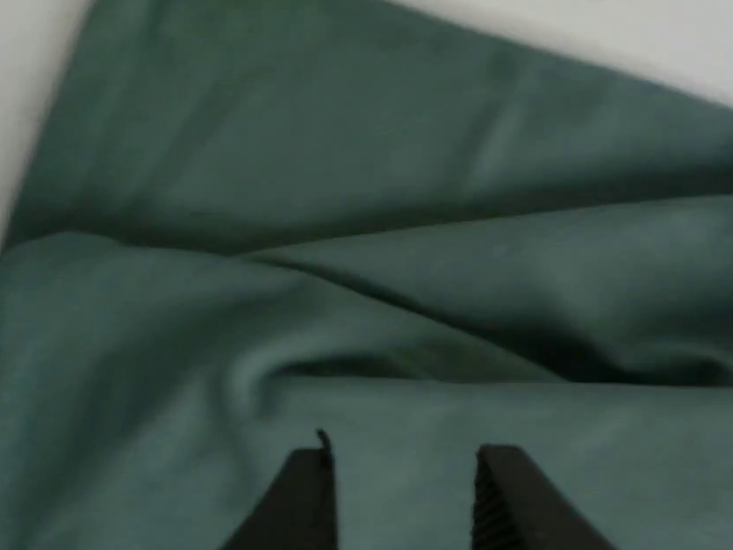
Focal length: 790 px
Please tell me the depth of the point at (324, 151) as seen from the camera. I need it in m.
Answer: 0.272 metres or so.
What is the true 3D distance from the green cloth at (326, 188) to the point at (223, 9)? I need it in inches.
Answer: Looks like 2.9 inches.
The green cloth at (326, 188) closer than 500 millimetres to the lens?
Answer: Yes
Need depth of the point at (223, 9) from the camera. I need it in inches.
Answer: The camera is 11.0 inches from the point at (223, 9).
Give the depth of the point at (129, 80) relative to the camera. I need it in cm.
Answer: 28.5 centimetres.
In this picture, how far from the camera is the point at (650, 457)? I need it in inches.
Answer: The depth is 10.1 inches.
